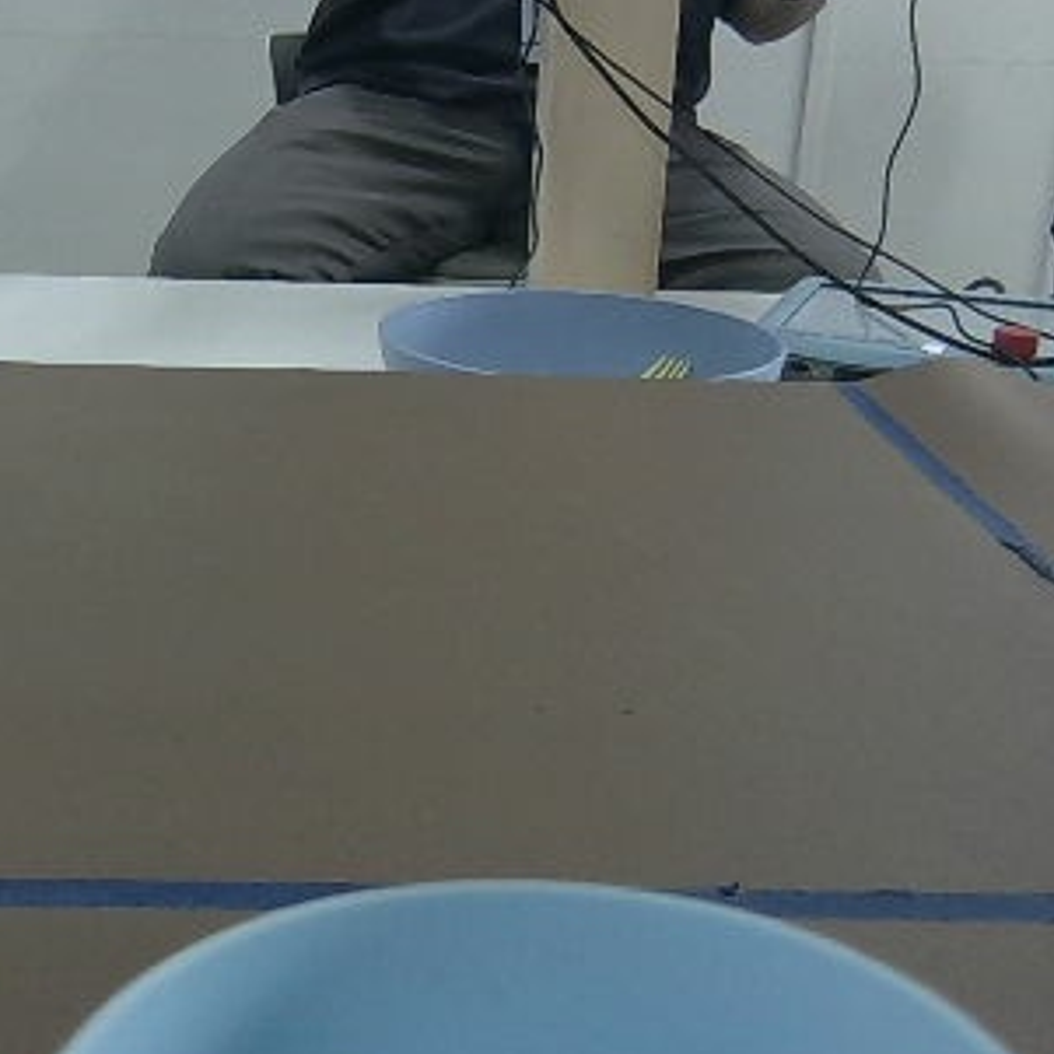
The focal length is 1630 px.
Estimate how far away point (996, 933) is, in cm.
31.3
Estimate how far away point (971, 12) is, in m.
2.50
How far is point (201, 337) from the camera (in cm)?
115.7
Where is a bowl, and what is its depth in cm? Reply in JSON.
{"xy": [495, 334], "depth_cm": 85.5}
